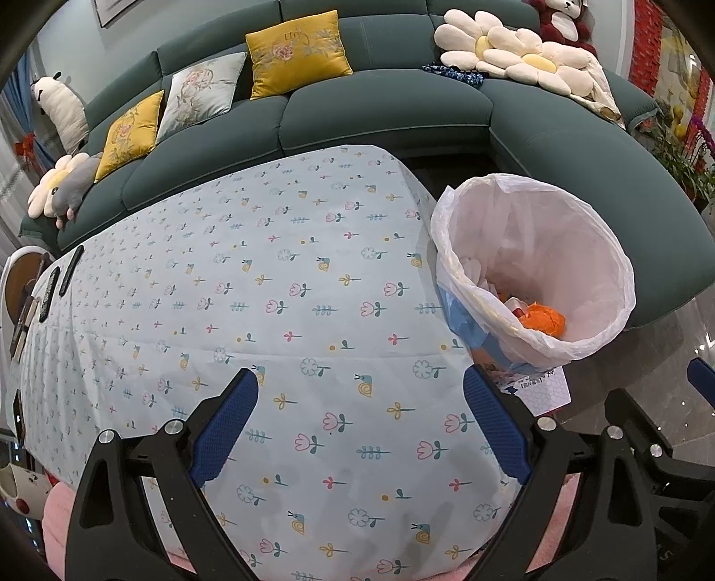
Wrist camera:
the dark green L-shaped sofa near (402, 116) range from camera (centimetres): 70.1
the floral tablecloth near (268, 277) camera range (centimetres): 29.3
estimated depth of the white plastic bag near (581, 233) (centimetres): 27.9
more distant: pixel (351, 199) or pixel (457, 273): pixel (351, 199)
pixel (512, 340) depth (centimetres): 20.0
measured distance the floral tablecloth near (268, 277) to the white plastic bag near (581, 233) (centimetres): 41.0
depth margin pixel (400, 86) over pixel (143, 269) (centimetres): 38.0
